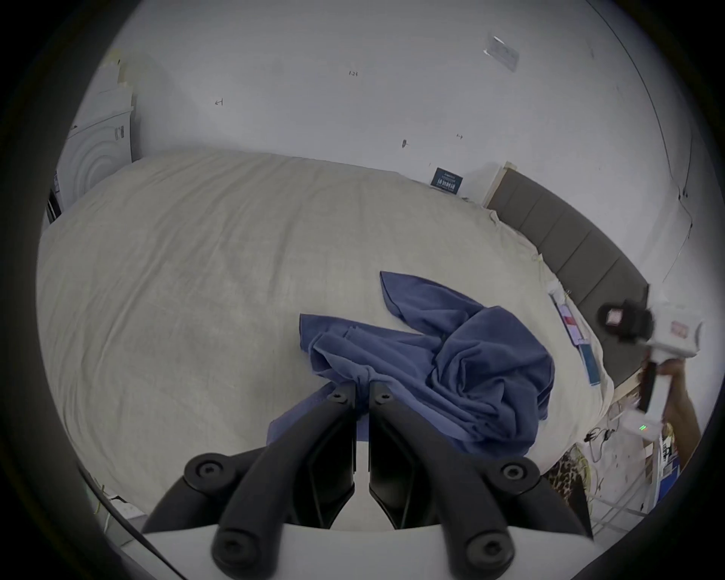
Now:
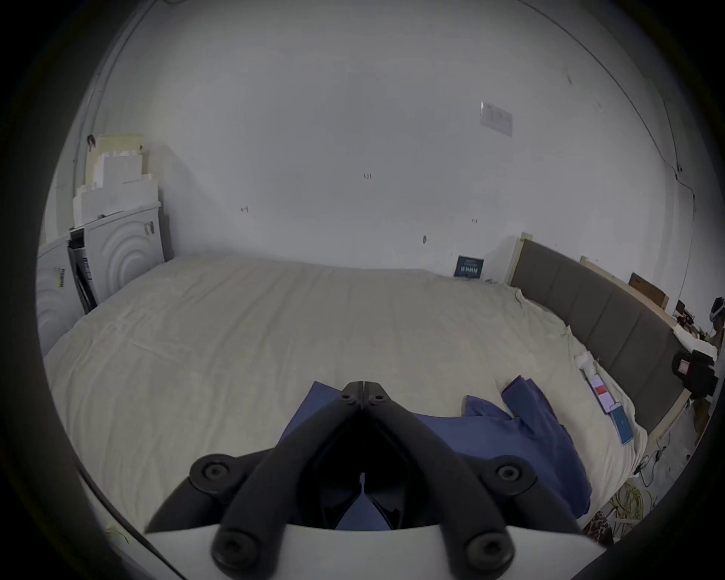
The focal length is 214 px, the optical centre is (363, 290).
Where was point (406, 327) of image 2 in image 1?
[372, 203]
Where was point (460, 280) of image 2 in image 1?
[436, 191]
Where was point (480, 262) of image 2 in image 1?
[459, 179]
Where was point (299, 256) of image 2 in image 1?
[270, 148]
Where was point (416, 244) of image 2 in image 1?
[394, 148]
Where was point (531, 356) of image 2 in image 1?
[501, 261]
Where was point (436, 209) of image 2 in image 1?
[421, 116]
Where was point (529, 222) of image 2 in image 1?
[515, 155]
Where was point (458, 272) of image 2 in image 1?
[435, 184]
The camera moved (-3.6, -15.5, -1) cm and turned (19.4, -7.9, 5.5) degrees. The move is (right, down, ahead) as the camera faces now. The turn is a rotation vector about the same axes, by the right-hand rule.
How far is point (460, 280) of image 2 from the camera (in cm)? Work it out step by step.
Same point in image 1: (436, 191)
Lens distortion: too large to triangulate
Depth by eye ≈ 106.0 cm
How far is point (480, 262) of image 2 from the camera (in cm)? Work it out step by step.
Same point in image 1: (459, 179)
Lens distortion: too large to triangulate
Depth by eye ≈ 113.1 cm
